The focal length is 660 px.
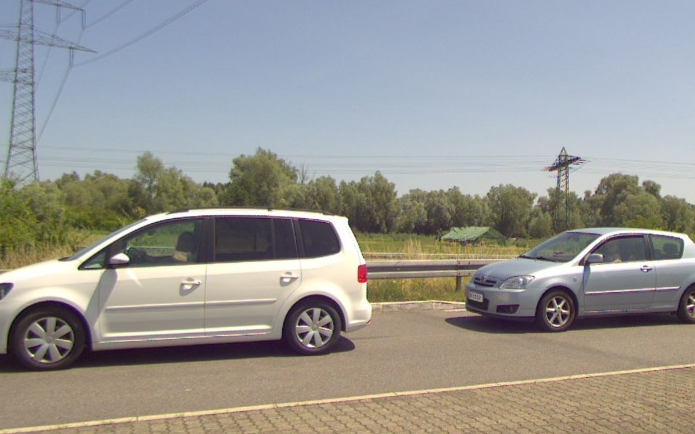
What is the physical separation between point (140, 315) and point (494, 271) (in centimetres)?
492

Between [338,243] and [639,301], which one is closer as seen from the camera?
[338,243]

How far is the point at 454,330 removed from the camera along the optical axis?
344 inches

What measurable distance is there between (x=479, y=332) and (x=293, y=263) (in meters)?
2.92

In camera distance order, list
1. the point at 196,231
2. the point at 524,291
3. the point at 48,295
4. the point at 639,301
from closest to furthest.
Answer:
the point at 48,295
the point at 196,231
the point at 524,291
the point at 639,301

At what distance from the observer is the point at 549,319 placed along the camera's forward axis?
29.8ft

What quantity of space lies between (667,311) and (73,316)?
879 cm

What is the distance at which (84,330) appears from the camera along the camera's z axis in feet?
22.8

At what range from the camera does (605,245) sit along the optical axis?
9939 millimetres

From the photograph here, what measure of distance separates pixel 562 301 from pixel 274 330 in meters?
4.19

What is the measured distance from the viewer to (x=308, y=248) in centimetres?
820

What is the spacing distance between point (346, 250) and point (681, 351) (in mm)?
4118

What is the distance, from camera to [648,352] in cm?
739

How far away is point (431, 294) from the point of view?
1153 cm

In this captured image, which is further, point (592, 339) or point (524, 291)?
point (524, 291)

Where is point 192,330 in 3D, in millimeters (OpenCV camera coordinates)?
(-1620, 1156, 7166)

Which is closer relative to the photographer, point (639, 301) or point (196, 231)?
point (196, 231)

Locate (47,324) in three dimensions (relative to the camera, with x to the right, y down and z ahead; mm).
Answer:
(-2937, 1021, 6814)

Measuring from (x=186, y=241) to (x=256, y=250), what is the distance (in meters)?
1.67

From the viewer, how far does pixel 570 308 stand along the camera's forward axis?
9210 mm

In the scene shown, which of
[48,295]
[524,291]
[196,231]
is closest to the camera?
[48,295]

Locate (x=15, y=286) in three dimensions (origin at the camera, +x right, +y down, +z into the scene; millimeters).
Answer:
(-3212, 651, 6765)

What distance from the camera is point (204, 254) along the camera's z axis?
7.28m
